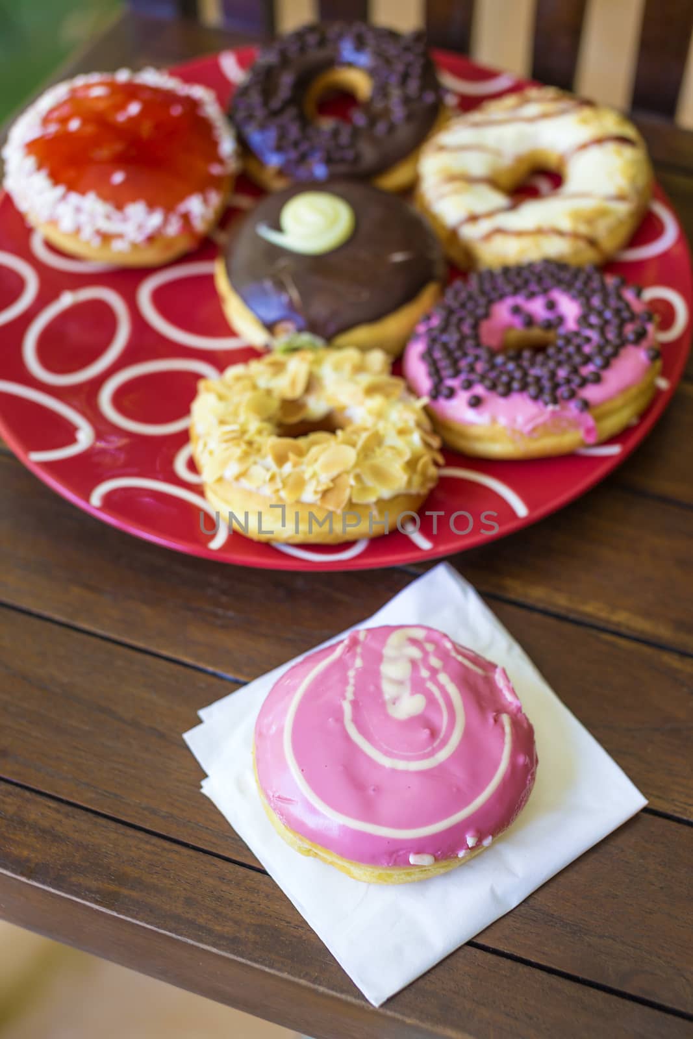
(1) When you look at this photo, can you tell me which of the two, the chocolate covered bun seen at (332, 266) or the white paper napkin seen at (467, 891), is positioned farther away from the camera that took it?
Solution: chocolate covered bun
(2) wondering how long the chocolate covered bun seen at (332, 266) is
Report lengths in m. Just the number.
Solution: 0.089
(3) For my lab report, what is the width of the white paper napkin seen at (467, 891), in m? Just the number.
Solution: 0.115
